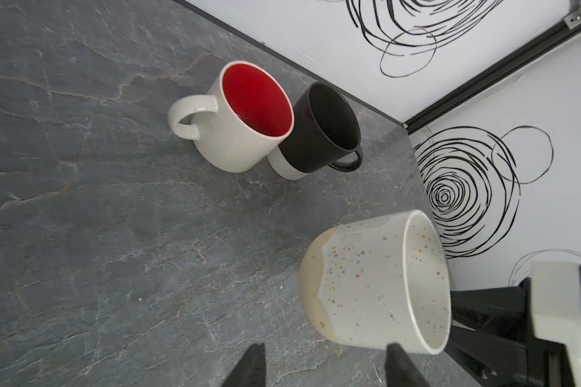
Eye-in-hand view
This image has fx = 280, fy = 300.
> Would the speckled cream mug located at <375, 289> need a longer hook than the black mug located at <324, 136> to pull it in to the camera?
no
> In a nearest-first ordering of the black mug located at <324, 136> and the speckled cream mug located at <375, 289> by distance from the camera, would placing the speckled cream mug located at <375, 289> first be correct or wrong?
correct
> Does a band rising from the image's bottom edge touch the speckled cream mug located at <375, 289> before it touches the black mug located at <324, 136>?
yes
